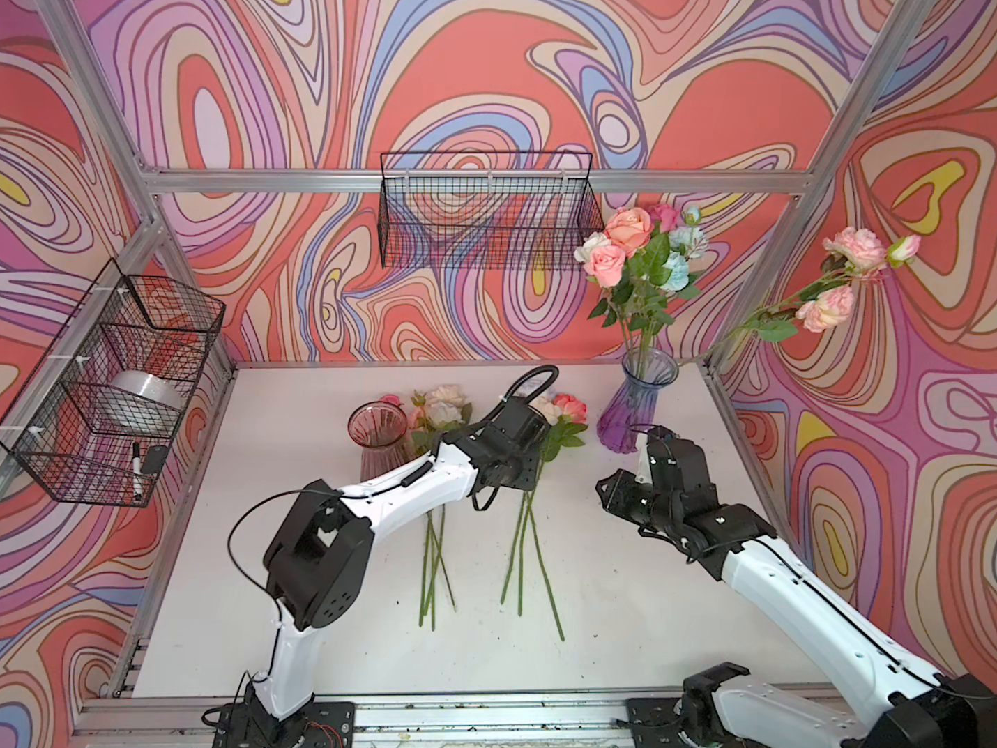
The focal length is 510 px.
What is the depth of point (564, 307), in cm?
117.4
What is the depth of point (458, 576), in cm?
90.4
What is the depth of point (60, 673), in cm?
72.8
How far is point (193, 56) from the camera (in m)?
0.784
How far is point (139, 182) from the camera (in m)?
0.890
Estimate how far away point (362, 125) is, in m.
0.875
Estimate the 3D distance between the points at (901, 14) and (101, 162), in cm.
123.4
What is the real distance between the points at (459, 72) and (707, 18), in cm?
37.7
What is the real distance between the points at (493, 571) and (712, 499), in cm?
41.1
